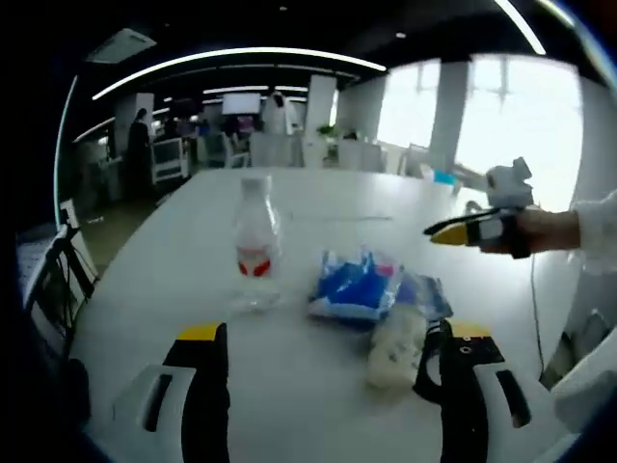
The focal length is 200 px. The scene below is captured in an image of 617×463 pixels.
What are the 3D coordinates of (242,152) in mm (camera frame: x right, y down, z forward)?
(-1128, -1109, 2377)

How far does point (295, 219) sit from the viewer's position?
516mm

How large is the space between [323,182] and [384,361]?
76.0cm

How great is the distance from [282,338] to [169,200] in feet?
2.11

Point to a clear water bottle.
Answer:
(255, 247)

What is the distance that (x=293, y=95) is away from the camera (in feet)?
16.04

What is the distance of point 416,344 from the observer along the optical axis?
0.18 m

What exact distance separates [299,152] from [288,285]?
151.5 cm

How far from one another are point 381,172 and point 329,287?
1682mm

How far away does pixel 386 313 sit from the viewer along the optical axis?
201 millimetres

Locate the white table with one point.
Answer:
(135, 290)

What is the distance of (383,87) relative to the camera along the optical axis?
11.828ft

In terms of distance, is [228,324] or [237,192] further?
[237,192]

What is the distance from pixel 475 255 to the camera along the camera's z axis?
1.529ft

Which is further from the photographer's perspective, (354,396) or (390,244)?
(390,244)

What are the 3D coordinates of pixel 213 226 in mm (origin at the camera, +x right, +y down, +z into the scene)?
(-276, -26, 439)

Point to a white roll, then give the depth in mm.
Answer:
(393, 345), 174 mm

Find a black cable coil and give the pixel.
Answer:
[432, 340]

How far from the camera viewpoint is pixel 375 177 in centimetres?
105.1

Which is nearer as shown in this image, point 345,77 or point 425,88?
point 425,88

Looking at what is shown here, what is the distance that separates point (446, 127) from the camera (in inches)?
91.81
